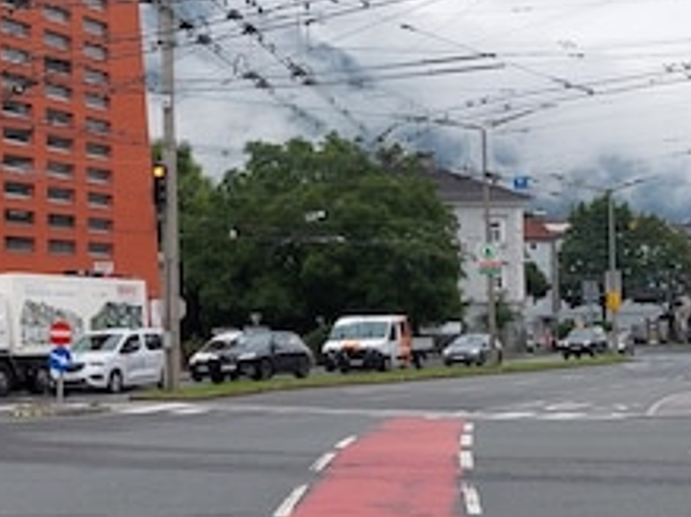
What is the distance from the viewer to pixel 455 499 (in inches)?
538

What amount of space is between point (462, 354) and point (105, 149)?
1744 cm

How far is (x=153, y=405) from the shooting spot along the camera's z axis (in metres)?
32.5

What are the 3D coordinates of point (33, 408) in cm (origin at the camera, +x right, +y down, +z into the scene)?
(-633, 303, 3206)

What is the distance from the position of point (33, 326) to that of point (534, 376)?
51.7ft

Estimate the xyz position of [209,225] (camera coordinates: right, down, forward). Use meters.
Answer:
(-6.84, -1.67, 79.71)

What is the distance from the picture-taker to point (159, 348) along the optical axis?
141 feet

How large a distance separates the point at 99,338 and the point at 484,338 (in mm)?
27276

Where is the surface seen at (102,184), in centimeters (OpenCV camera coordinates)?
(-1028, -313, 6669)

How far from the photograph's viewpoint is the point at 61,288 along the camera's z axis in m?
43.3

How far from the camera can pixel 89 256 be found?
65625 millimetres

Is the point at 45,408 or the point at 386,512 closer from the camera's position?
the point at 386,512

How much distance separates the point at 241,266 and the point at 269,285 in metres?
2.00

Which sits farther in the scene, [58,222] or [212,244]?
[212,244]

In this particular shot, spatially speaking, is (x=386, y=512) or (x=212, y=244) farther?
(x=212, y=244)

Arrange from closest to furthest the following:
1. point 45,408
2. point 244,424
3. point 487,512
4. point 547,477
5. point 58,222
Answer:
point 487,512
point 547,477
point 244,424
point 45,408
point 58,222

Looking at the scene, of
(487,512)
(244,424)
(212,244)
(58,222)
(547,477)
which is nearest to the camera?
(487,512)

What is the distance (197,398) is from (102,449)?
1414 cm

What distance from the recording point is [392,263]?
76541 mm

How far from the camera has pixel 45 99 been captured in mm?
61096

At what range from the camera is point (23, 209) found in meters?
61.2

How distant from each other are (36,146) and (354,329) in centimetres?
1556

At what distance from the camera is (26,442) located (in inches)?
865
